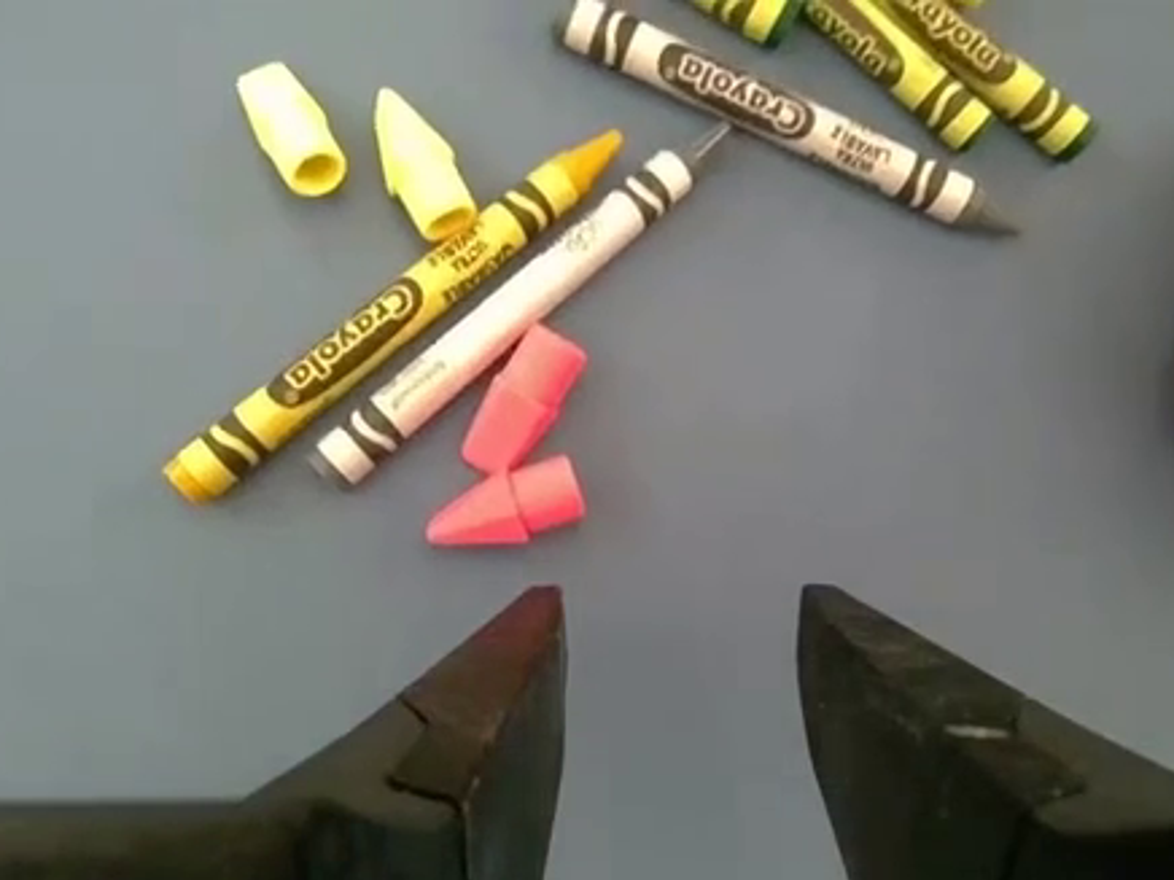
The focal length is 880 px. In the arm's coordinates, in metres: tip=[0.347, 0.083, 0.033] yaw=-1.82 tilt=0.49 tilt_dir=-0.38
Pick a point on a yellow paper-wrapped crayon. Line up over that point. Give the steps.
Yellow paper-wrapped crayon: at (922, 71)
Spot straight below the gripper: (657, 624)
Gap right in the image ~ 0.047 m
Gap up in the image ~ 0.099 m
Image right, in the arm's axes = (cos(yaw), sin(yaw)) = (cos(-1.82), sin(-1.82)) = (-0.247, -0.969)
Image up, in the arm's axes = (-sin(yaw), cos(yaw)) = (0.969, -0.247)
Move = gap right * image right + gap up * image up = 0.047 * (-0.247, -0.969) + 0.099 * (0.969, -0.247) = (0.084, -0.070) m
Goal = tip + move = (0.347, 0.083) + (0.084, -0.070) = (0.431, 0.013) m
Length of the move = sqrt(0.084**2 + (-0.070)**2) = 0.109 m
Lined up before moving (within 0.02 m)? 0.109 >= 0.02, so no
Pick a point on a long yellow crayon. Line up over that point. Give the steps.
Long yellow crayon: at (281, 405)
Spot straight below the gripper: (657, 624)
Gap right in the image ~ -0.059 m
Gap up in the image ~ 0.034 m
Image right, in the arm's axes = (cos(yaw), sin(yaw)) = (cos(-1.82), sin(-1.82)) = (-0.247, -0.969)
Image up, in the arm's axes = (-sin(yaw), cos(yaw)) = (0.969, -0.247)
Move = gap right * image right + gap up * image up = -0.059 * (-0.247, -0.969) + 0.034 * (0.969, -0.247) = (0.048, 0.049) m
Goal = tip + move = (0.347, 0.083) + (0.048, 0.049) = (0.395, 0.132) m
Length of the move = sqrt(0.048**2 + 0.049**2) = 0.069 m
Lined up before moving (within 0.02 m)? 0.069 >= 0.02, so no
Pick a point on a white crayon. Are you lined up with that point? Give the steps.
White crayon: at (480, 337)
Spot straight below the gripper: (657, 624)
Gap right in the image ~ -0.029 m
Gap up in the image ~ 0.046 m
Image right, in the arm's axes = (cos(yaw), sin(yaw)) = (cos(-1.82), sin(-1.82)) = (-0.247, -0.969)
Image up, in the arm's axes = (-sin(yaw), cos(yaw)) = (0.969, -0.247)
Move = gap right * image right + gap up * image up = -0.029 * (-0.247, -0.969) + 0.046 * (0.969, -0.247) = (0.052, 0.017) m
Goal = tip + move = (0.347, 0.083) + (0.052, 0.017) = (0.399, 0.100) m
Length of the move = sqrt(0.052**2 + 0.017**2) = 0.055 m
Lined up (within 0.02 m)? 0.055 >= 0.02, so no
